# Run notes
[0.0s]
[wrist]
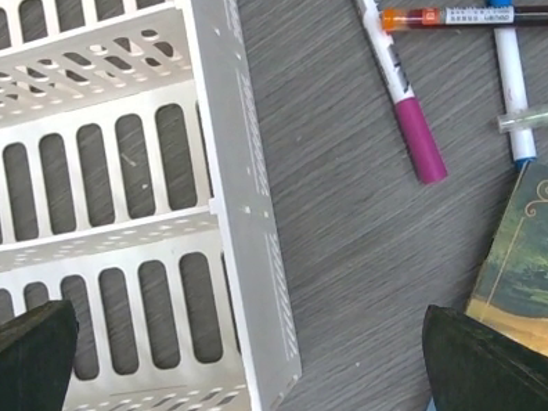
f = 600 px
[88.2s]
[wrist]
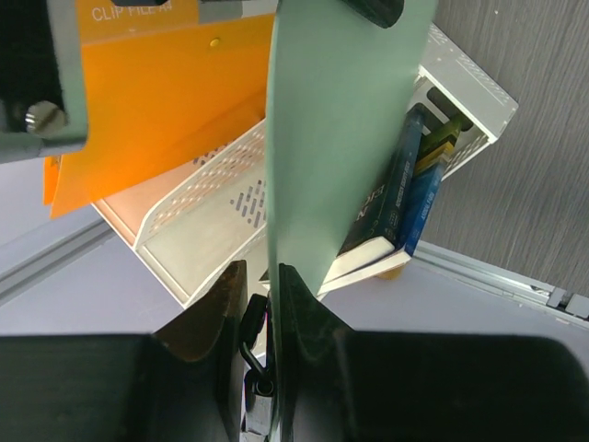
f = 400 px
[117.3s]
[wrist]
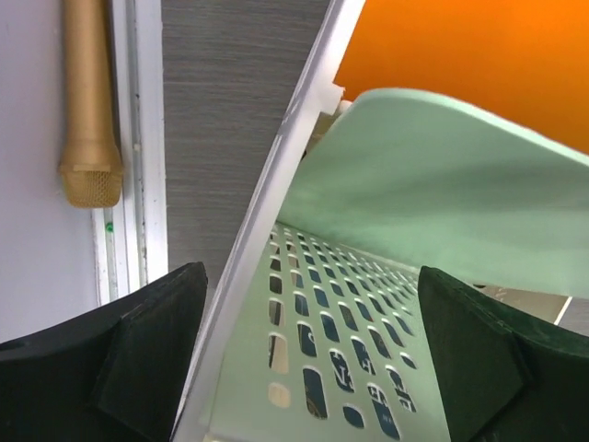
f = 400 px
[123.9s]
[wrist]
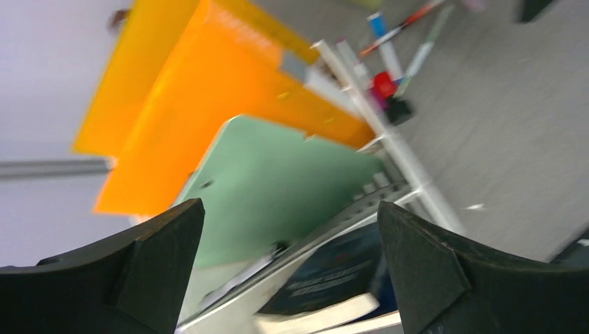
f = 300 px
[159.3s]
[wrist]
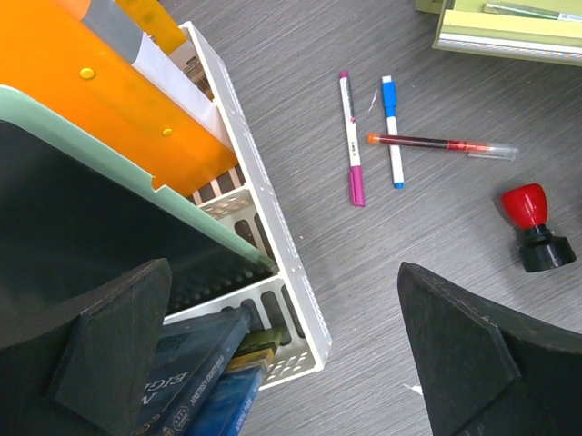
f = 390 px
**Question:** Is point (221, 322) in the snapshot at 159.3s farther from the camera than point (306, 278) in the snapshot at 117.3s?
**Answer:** Yes.

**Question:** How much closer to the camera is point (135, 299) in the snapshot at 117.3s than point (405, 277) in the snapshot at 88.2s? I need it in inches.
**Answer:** 19.1 in.

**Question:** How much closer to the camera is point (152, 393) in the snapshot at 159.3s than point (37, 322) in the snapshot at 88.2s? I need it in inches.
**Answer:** 9.8 in.

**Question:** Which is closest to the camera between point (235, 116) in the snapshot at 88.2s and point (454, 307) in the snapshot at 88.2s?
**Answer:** Point (235, 116) in the snapshot at 88.2s.

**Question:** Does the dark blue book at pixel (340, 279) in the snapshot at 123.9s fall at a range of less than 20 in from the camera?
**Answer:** Yes.

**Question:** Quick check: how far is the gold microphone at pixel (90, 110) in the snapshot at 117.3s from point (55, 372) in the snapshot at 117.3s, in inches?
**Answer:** 12.5 in.

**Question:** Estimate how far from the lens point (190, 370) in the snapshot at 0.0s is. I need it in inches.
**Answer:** 12.1 in.

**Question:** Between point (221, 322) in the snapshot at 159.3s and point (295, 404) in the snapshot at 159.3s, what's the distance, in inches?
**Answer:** 4.7 in.

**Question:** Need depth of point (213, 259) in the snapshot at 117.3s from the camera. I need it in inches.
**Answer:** 14.6 in.

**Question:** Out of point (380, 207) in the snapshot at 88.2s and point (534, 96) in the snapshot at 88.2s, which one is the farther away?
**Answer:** Point (534, 96) in the snapshot at 88.2s.

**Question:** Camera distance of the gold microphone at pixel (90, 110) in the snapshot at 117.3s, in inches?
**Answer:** 13.2 in.

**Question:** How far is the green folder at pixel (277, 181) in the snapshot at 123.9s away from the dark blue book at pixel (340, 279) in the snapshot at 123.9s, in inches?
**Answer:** 5.6 in.

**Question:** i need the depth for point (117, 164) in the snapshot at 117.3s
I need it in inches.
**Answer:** 13.5 in.

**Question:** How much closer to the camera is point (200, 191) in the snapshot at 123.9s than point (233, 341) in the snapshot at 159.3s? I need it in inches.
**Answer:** 3.9 in.

